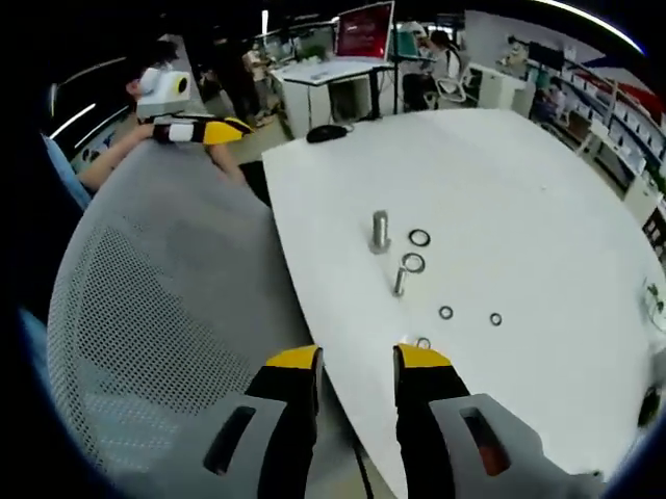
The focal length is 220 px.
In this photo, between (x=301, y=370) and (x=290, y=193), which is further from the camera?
(x=290, y=193)

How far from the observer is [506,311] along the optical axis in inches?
9.44

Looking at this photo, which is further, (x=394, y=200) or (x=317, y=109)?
(x=317, y=109)

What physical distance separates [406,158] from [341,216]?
22.9 cm

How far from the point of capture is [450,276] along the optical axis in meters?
0.284

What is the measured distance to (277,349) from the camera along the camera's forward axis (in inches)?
9.26

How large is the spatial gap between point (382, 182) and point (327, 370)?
343 mm

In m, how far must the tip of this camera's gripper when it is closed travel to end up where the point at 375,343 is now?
0.132

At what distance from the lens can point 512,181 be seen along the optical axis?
0.395 meters

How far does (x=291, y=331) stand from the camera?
0.273 metres

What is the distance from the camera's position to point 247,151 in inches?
99.48

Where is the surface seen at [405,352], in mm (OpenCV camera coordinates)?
(27, 49, 93)

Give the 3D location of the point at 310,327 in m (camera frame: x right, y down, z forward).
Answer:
(-0.046, 0.099, 0.263)

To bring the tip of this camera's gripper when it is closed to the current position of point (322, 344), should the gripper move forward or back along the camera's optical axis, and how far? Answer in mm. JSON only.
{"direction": "forward", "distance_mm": 122}

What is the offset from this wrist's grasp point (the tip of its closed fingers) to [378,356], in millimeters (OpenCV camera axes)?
(25, 69, 107)

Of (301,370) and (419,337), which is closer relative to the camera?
(301,370)

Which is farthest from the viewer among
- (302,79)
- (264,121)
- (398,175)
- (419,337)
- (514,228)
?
(264,121)

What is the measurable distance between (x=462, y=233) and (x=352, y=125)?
18.94 inches

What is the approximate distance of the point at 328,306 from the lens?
0.279 meters

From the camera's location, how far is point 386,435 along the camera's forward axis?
177 mm

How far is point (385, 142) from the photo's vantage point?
1.679ft

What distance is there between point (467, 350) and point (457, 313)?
5.2 cm

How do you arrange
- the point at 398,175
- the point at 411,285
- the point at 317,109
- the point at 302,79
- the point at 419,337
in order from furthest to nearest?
the point at 317,109
the point at 302,79
the point at 398,175
the point at 411,285
the point at 419,337

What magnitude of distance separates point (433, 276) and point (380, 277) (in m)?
0.075

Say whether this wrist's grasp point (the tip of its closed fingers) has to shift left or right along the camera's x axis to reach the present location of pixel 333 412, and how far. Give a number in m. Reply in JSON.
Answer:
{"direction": "left", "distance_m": 0.027}

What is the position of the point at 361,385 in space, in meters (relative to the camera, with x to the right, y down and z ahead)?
(0.016, 0.154, 0.216)

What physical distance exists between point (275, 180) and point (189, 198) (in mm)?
256
